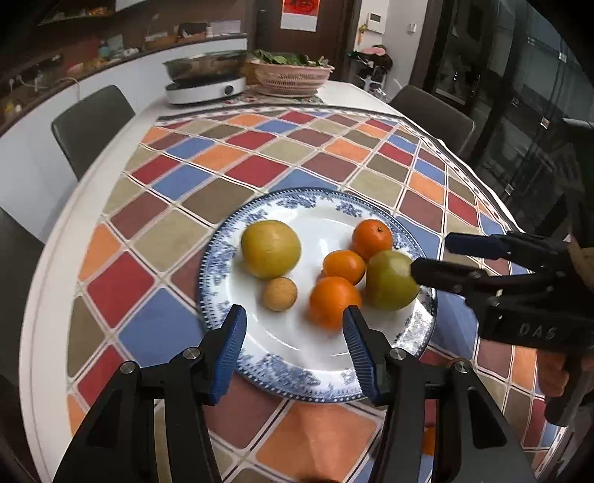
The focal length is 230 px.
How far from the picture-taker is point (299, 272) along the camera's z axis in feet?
0.659

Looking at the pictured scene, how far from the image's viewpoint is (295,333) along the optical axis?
6.56 inches

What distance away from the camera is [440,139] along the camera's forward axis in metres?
0.535

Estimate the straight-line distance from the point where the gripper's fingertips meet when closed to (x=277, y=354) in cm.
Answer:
4.5

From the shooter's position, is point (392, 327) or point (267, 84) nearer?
point (392, 327)

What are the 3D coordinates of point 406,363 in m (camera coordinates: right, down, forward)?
(0.041, 0.040, 0.069)

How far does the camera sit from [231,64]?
42.7cm

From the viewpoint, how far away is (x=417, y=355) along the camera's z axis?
0.150 metres

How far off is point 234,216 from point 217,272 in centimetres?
6.5

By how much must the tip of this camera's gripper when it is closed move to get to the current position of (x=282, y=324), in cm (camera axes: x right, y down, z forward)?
(-0.9, 2.0, 4.0)

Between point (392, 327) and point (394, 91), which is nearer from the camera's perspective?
point (392, 327)

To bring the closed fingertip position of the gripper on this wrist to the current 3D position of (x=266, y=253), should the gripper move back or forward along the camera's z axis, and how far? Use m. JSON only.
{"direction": "forward", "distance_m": 0.034}

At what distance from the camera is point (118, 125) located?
503mm

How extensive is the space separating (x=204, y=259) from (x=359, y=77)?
2156 mm

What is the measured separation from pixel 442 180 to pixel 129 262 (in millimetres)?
499

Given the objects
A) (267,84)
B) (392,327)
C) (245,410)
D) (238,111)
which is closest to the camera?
(245,410)

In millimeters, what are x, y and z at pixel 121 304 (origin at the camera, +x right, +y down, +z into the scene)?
(-162, 49, 164)

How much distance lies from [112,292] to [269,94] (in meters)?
0.637

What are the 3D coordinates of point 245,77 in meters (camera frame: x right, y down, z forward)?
(-0.146, -0.519, 0.521)

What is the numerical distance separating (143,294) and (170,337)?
0.051 m

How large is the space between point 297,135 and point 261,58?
439 millimetres

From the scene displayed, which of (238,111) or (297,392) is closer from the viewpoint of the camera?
(297,392)

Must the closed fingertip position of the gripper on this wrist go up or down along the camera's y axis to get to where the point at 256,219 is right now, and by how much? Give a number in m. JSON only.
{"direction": "up", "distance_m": 0.069}

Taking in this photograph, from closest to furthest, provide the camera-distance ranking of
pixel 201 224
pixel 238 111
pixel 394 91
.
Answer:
pixel 201 224
pixel 238 111
pixel 394 91

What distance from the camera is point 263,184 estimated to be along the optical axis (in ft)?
0.912

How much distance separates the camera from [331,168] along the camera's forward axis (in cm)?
31.6

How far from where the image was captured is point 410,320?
173 mm
